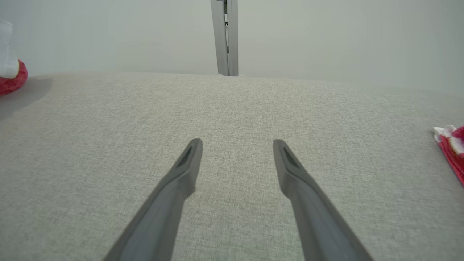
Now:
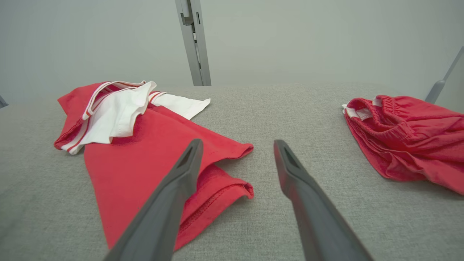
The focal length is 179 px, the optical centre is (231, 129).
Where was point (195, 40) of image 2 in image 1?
[226, 23]
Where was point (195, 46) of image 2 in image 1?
[225, 28]
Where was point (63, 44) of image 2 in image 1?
[82, 16]
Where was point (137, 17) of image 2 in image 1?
out of view
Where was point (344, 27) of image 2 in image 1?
[412, 17]
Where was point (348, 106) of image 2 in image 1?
[453, 134]
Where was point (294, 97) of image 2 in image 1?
[358, 106]
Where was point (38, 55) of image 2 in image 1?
[56, 26]
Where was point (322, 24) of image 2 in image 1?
[386, 11]
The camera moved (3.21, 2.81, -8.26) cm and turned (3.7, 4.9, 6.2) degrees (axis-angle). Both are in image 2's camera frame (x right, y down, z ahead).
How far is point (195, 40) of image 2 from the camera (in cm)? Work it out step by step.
Same point in image 1: (226, 23)
Lens distortion: small
Corrected for the turn = (226, 23) rotated by (-3.7, -4.9, -6.2) degrees = (201, 39)
Shift in x = 201 − 195 = 6 px, too small to triangulate
Depth ≈ 65.5 cm
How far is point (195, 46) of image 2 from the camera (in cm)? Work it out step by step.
Same point in image 1: (225, 28)
Lens distortion: small
Corrected for the turn = (225, 28) rotated by (-3.7, -4.9, -6.2) degrees = (200, 44)
Shift in x = 200 − 195 = 5 px, too small to triangulate
Depth ≈ 66.2 cm
